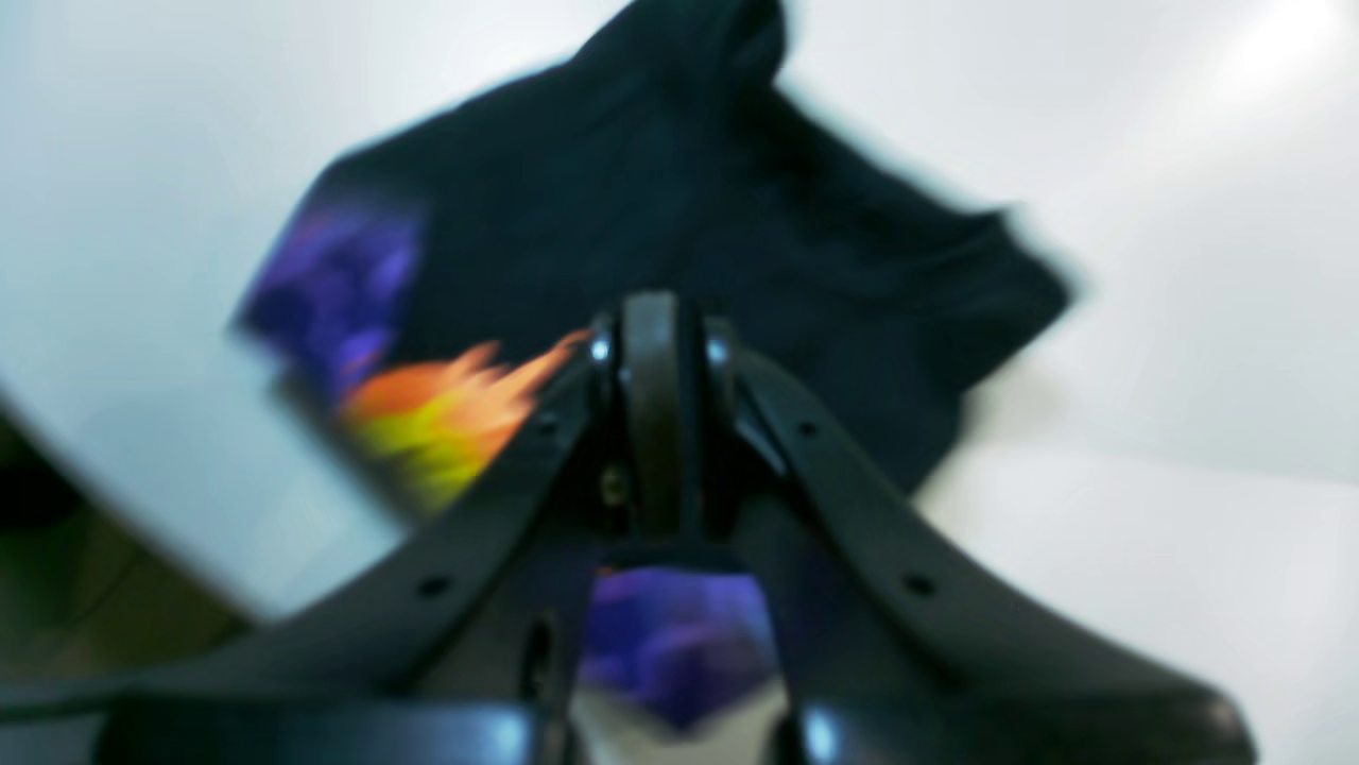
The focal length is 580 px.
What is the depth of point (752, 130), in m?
0.23
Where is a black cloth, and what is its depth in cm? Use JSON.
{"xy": [634, 171], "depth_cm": 22.2}
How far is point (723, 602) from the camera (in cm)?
19.5
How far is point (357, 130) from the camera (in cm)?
24.1
